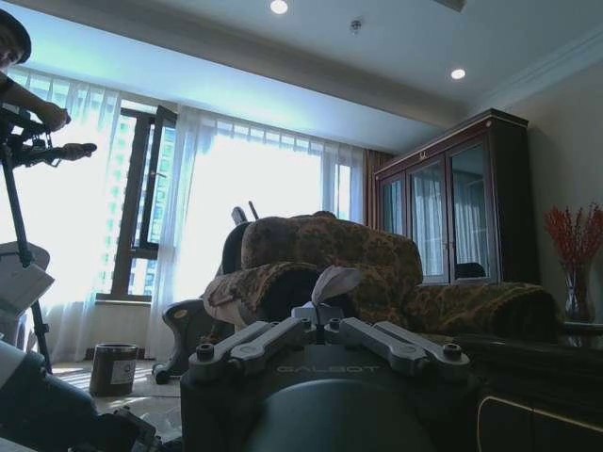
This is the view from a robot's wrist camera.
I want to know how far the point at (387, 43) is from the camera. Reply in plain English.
About 2.77 m.

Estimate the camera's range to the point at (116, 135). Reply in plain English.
Somewhere near 3.38 m.

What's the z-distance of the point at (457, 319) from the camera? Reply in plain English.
Close to 1.43 m.

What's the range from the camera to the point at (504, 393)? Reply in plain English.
The depth is 0.62 m.

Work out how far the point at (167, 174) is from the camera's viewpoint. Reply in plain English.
Somewhere near 3.47 m.

